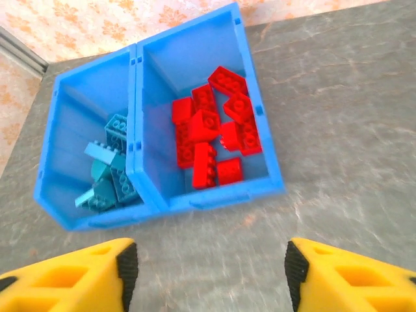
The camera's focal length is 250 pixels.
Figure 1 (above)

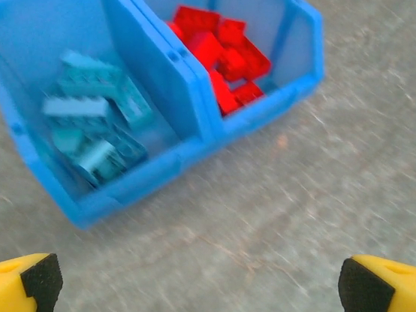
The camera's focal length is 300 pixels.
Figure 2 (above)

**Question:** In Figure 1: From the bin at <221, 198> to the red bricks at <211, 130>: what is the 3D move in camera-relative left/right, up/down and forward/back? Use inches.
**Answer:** Left by 0.4 inches / up by 3.3 inches / forward by 1.8 inches

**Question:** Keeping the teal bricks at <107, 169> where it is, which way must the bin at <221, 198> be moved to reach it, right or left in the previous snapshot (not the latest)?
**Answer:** Left

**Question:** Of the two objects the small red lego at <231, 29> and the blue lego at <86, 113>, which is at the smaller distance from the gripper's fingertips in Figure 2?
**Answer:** The blue lego

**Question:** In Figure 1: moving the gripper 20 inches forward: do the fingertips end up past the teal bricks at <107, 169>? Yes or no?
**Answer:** Yes

